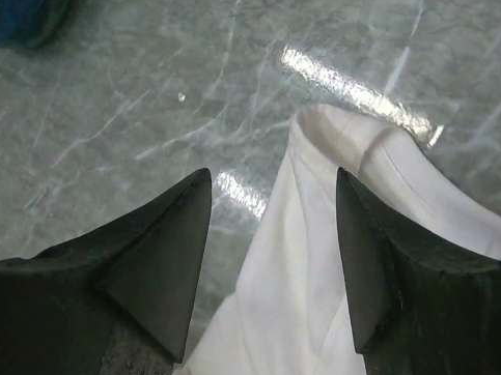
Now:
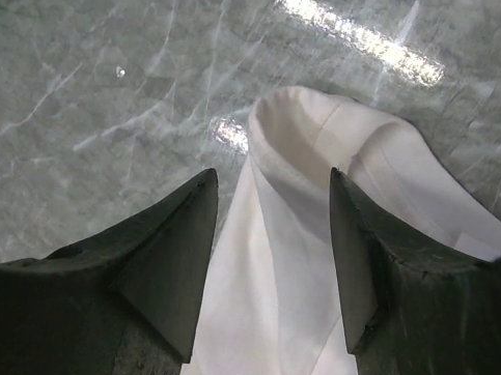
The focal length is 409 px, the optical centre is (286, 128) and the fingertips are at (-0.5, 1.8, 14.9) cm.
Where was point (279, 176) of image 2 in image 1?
[312, 166]
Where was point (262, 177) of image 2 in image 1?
[301, 164]
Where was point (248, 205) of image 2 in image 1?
[285, 190]
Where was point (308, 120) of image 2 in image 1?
[332, 127]
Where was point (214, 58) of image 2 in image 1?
[259, 86]
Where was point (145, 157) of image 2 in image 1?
[198, 163]
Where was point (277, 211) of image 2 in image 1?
[312, 192]
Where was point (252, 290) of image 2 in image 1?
[286, 260]
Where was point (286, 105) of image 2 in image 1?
[316, 116]
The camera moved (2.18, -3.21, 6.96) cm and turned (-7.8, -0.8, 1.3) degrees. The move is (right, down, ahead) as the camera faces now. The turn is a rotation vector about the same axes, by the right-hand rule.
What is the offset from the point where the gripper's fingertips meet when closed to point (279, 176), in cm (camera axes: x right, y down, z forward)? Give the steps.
Same point in image 1: (312, 166)
Lens distortion: small
Corrected for the turn = (312, 166) rotated by (7.8, 0.8, -1.3) degrees = (318, 110)
Parallax in y = 110 - 176 = -66 px
Pixels from centre = 110 - 128 = -18 px
Depth = (focal length · move down - pixels from centre · move ahead) / parallax = (409 · (-3.21) - (-18) · 6.96) / (-66) = (-1312.89 - (-125.28)) / (-66) = -1187.61 / (-66) = 18.0 cm
Right of the camera = (x - centre x) · depth / focal length = (279 - 286) · 18.0 / 409 = -0.3 cm
Down from the camera = (y - centre y) · depth / focal length = (176 - 128) · 18.0 / 409 = 2.1 cm
From the fingertips = (right, down, depth) - fingertips = (-0.3, 2.1, 18.0) - (-0.5, 1.8, 14.9) = (0.2, 0.3, 3.1) cm
Between the fingers? no
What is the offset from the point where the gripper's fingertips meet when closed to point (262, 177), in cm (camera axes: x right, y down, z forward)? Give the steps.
Same point in image 1: (301, 164)
Lens distortion: small
Corrected for the turn = (301, 164) rotated by (7.8, 0.8, -1.3) degrees = (307, 108)
Parallax in y = 108 - 177 = -69 px
Pixels from centre = 108 - 128 = -20 px
Depth = (focal length · move down - pixels from centre · move ahead) / parallax = (409 · (-3.21) - (-20) · 6.96) / (-69) = (-1312.89 - (-139.2)) / (-69) = -1173.69 / (-69) = 17.0 cm
Right of the camera = (x - centre x) · depth / focal length = (262 - 286) · 17.0 / 409 = -1.0 cm
Down from the camera = (y - centre y) · depth / focal length = (177 - 128) · 17.0 / 409 = 2.0 cm
From the fingertips = (right, down, depth) - fingertips = (-1.0, 2.0, 17.0) - (-0.5, 1.8, 14.9) = (-0.5, 0.2, 2.1) cm
Between the fingers? maybe
